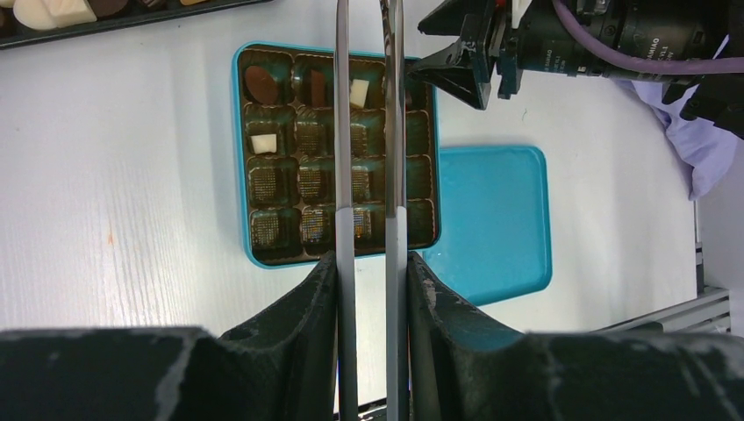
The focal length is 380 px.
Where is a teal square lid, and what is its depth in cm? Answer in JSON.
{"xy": [489, 258], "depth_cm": 45.8}
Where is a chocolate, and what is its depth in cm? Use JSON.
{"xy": [261, 87], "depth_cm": 32.1}
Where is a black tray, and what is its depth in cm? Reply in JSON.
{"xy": [26, 37], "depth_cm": 26.6}
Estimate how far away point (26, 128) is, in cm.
28.5
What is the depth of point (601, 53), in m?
0.233
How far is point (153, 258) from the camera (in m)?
0.320
